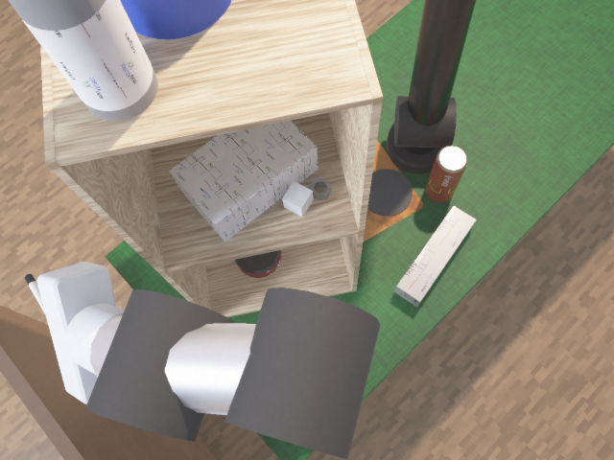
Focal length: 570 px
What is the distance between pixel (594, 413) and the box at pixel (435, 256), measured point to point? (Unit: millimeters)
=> 860 mm.
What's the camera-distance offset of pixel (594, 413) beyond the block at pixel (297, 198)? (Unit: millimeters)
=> 783 mm.
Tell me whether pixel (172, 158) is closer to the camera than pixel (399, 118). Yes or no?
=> Yes.
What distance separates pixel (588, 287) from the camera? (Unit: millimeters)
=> 1621 mm.
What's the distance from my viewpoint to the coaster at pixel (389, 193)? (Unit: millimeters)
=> 1081 mm.
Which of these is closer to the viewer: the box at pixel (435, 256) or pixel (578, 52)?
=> The box at pixel (435, 256).
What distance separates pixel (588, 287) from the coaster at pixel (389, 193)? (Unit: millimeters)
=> 878 mm.
